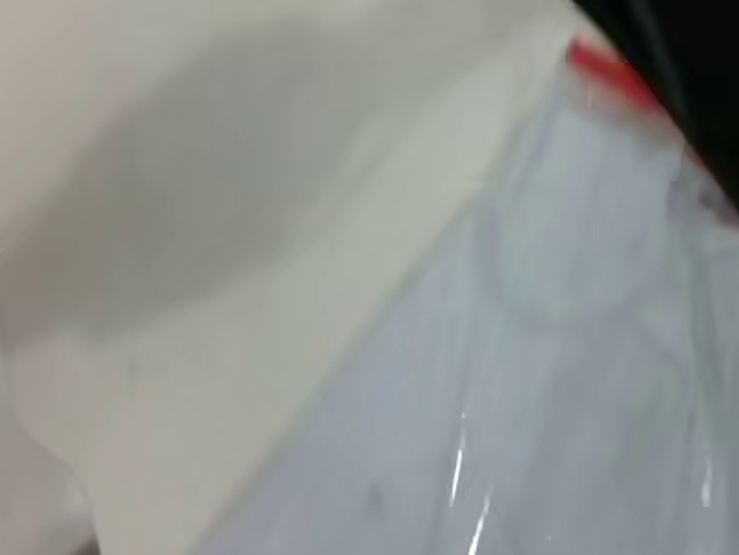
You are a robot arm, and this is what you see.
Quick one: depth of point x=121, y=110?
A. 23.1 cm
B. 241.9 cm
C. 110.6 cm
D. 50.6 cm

D

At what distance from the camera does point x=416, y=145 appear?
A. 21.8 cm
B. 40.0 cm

B

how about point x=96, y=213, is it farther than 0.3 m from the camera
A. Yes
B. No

A

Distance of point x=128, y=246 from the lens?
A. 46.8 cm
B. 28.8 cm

A

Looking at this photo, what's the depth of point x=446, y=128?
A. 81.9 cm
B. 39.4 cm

B

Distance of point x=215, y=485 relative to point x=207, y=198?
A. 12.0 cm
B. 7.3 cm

A

